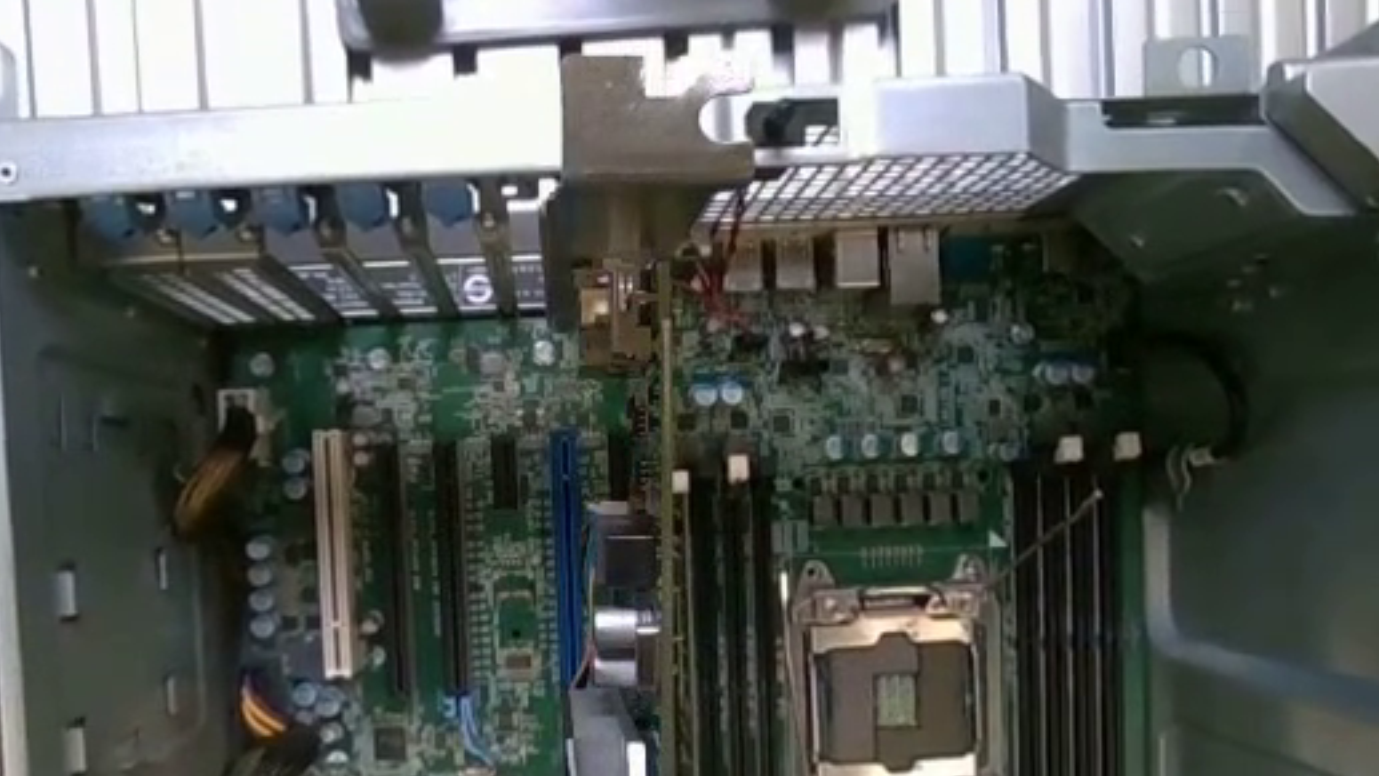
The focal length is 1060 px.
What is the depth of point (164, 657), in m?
0.316
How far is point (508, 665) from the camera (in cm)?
37.5
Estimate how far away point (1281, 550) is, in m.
0.307
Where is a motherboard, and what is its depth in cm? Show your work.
Location: (897, 606)
Endpoints: (240, 633), (1136, 614)
Apparent size = √((1136 - 240)² + (633 - 614)²) = 896 px
True size ≈ 31.9 cm
Depth = focal length · true size / apparent size = 1060 · 31.9 / 896 = 37.7 cm
